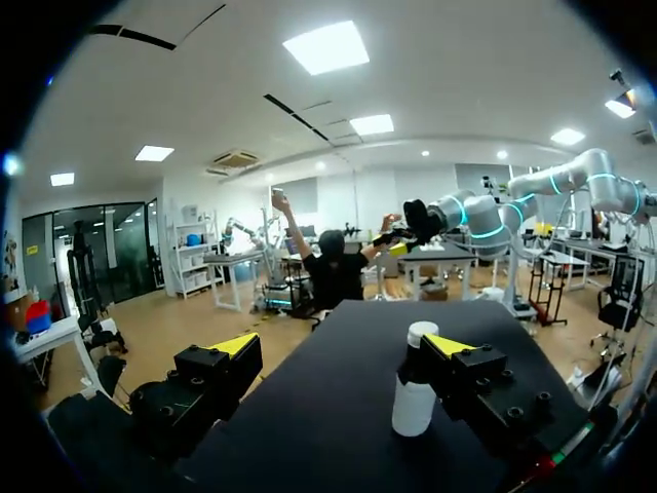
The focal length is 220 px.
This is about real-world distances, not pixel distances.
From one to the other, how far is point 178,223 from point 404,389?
4775mm

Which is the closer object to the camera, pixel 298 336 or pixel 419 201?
pixel 419 201

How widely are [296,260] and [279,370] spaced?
1.829 metres

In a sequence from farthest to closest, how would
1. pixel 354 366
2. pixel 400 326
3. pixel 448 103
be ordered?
1. pixel 448 103
2. pixel 400 326
3. pixel 354 366

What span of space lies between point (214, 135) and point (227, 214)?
2579 mm

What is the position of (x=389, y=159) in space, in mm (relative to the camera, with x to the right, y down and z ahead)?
(948, -1654, 3494)

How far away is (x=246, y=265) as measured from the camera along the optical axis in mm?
4829

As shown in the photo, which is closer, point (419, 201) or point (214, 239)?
point (419, 201)

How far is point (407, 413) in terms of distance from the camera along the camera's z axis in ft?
0.778

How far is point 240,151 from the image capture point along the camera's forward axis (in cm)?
295.4

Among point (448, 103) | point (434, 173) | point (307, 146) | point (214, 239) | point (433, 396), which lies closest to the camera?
point (433, 396)

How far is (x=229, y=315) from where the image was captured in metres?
2.777

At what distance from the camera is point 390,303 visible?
2.819 feet

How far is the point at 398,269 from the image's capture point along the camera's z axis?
3265 mm

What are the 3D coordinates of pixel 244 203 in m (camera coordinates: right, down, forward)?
(-2.199, -1.213, 4.868)

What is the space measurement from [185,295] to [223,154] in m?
2.801

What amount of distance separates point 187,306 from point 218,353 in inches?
159.60

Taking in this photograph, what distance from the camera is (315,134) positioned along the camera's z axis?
2.656m

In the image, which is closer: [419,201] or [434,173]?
[419,201]

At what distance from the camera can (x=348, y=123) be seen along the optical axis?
2.396 metres

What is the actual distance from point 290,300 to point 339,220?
2269mm

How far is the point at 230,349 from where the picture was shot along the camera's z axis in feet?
0.285

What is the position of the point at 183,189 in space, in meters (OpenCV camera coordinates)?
(-3.195, -1.352, 3.610)
